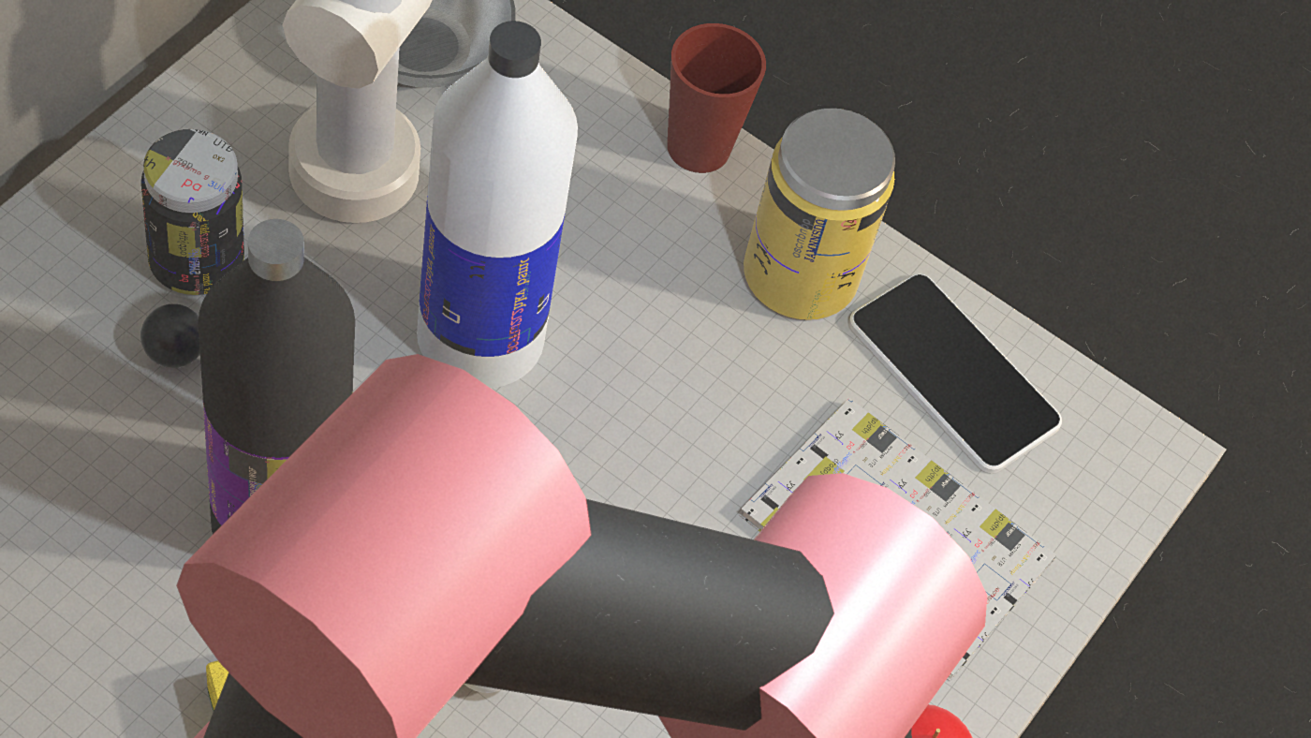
Question: Is the jar at (192, 210) further back in the scene than the bottle at (269, 362)?
a: No b: Yes
Answer: b: Yes

Question: Work out how far the ball at (171, 335) is from the camera's viewpoint.
a: 1.5 metres b: 2.7 metres
Answer: a: 1.5 metres

Question: Can you measure the bottle at (269, 362) to the point at (493, 442)?
a: 0.7 metres b: 0.4 metres
Answer: b: 0.4 metres

Question: Could you estimate how much farther the point at (314, 169) is from the camera than the point at (843, 497)?
a: 0.3 metres b: 0.6 metres
Answer: b: 0.6 metres

Question: Depth check: is the point at (493, 442) in front of the point at (1044, 636) from the camera's point of view?
a: Yes b: No
Answer: a: Yes

Question: How far from the camera would you say the phone at (955, 373) is?
a: 1.7 metres b: 3.6 metres
Answer: a: 1.7 metres

Question: Please determine how far apart the jar at (192, 210) and the phone at (955, 373) are.
a: 0.5 metres b: 0.3 metres c: 0.1 metres
Answer: a: 0.5 metres

Question: From this vantage point, how far off is the point at (770, 492)?
a: 0.7 metres b: 0.2 metres c: 1.6 metres d: 0.3 metres
Answer: c: 1.6 metres

